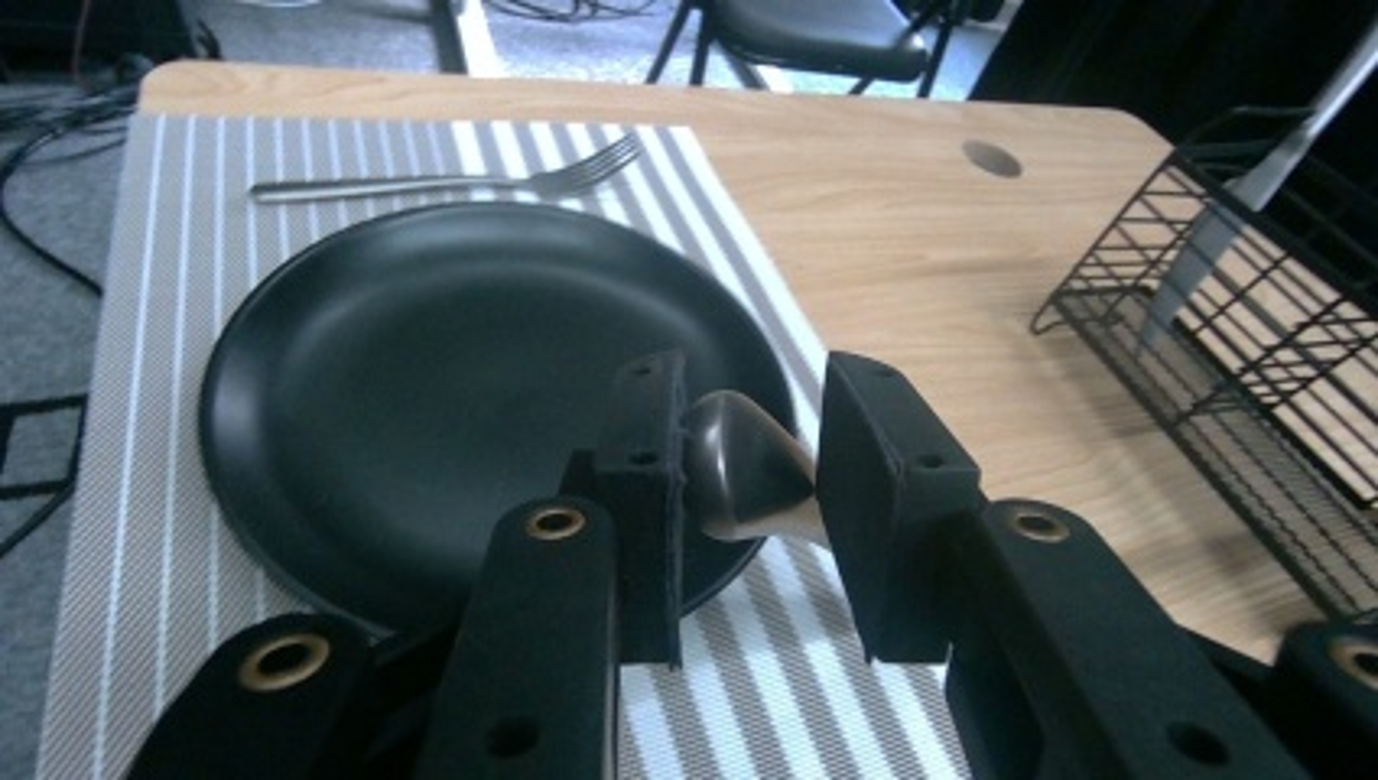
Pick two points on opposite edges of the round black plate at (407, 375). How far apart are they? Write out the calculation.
True size ~ 20.6 cm
Edges: (228, 514), (682, 261)
Size in pixels = sqrt((682 - 228)**2 + (514 - 261)**2) = 520 px
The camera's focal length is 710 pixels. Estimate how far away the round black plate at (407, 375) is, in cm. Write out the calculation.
Distance = focal length * true size / size in pixels = 710 * 20.6 / 520 = 28.1 cm
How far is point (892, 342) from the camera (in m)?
0.376
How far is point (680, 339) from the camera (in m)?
0.322
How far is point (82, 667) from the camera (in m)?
0.200
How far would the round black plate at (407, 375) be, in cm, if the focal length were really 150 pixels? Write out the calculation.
Distance = focal length * true size / size in pixels = 150 * 20.6 / 520 = 5.9 cm
